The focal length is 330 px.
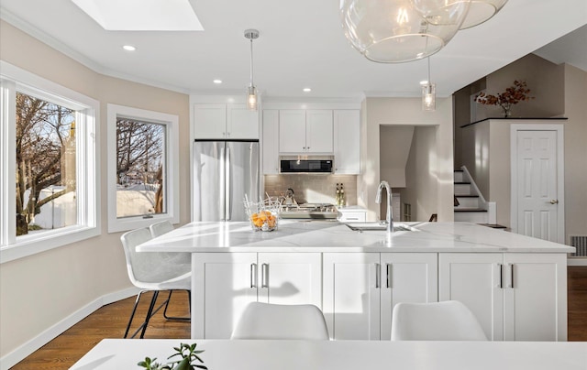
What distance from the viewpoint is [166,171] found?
4.32 meters

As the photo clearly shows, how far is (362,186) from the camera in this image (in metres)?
4.95

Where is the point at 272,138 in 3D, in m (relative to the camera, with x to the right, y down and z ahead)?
(-0.31, -0.69, 4.93)

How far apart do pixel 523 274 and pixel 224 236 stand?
197cm

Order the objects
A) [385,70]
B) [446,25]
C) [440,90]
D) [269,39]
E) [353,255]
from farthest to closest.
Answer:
[440,90] → [385,70] → [269,39] → [353,255] → [446,25]

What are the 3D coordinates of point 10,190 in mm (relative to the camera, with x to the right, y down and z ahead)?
(-2090, 37, 2449)

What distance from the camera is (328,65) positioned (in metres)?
3.54

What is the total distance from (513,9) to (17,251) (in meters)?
3.97

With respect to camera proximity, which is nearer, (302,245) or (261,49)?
(302,245)

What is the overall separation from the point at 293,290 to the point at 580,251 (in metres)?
5.22

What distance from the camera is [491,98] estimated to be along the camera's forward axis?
529cm

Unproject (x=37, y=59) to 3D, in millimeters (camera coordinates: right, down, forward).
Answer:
(-2087, -1019, 2699)

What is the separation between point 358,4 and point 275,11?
1567mm

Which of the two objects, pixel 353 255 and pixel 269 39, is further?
pixel 269 39

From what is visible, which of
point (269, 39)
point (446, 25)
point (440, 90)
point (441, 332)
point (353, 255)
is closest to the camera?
point (446, 25)

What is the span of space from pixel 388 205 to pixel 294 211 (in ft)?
7.38

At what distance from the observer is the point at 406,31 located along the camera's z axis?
104 cm

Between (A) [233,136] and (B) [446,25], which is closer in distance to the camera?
(B) [446,25]

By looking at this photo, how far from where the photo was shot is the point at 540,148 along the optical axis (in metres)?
5.00

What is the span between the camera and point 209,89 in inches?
175

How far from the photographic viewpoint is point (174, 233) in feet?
8.30

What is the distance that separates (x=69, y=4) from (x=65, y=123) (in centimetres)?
132

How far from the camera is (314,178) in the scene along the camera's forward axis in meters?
5.34
